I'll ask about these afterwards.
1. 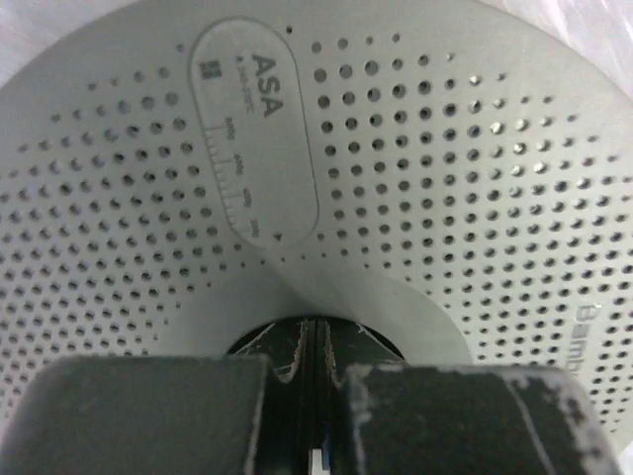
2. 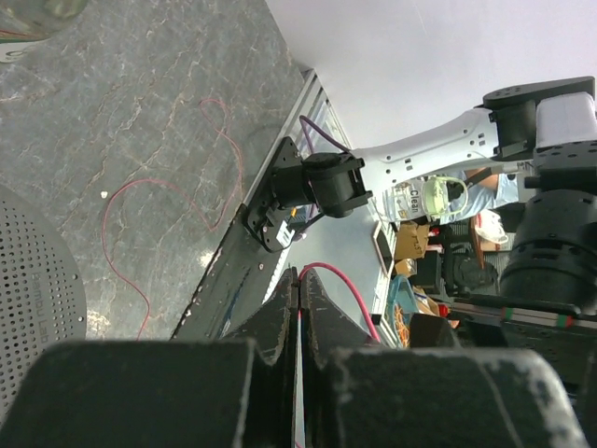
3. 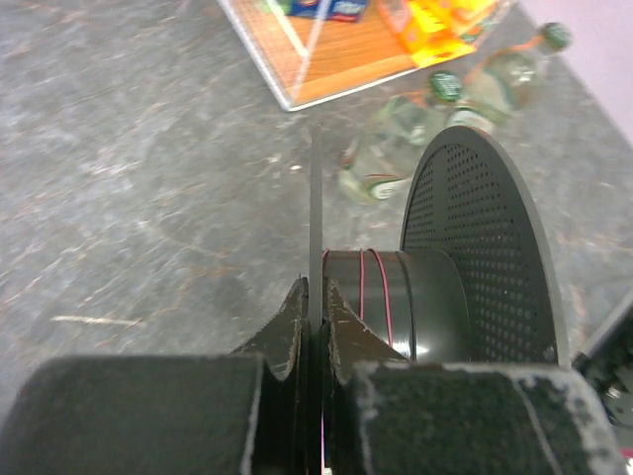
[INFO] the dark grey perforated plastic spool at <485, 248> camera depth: 15 cm
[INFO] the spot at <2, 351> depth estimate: 29 cm
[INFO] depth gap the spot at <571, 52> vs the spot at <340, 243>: 21 cm
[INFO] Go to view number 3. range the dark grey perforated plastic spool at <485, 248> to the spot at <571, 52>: 65 cm
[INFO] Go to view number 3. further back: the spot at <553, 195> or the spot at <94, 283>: the spot at <553, 195>
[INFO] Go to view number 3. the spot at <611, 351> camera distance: 45 cm
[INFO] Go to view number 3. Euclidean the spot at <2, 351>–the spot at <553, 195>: 61 cm
